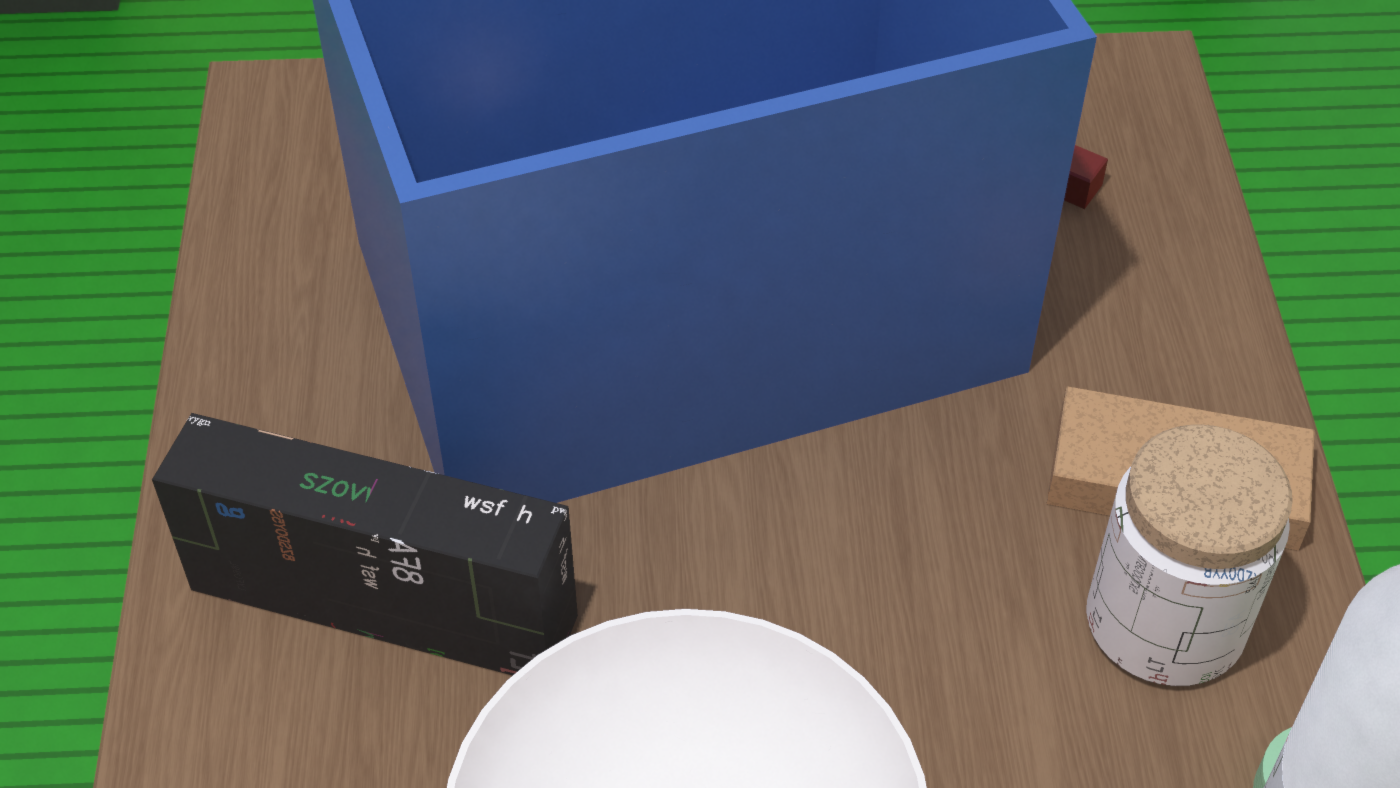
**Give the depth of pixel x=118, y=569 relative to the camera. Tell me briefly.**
Around 68.1 inches.

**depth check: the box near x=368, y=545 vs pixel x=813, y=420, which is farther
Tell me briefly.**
Pixel x=813, y=420 sits farther back.

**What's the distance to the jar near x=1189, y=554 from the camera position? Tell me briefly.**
Maybe 31.8 inches.

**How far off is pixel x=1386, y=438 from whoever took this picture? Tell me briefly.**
71.8 inches, roughly.

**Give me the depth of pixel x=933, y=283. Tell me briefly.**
36.2 inches.

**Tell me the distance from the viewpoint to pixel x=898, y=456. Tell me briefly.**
I'd say 38.0 inches.

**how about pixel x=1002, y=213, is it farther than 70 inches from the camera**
nope

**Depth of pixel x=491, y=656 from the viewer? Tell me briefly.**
34.6 inches or so.

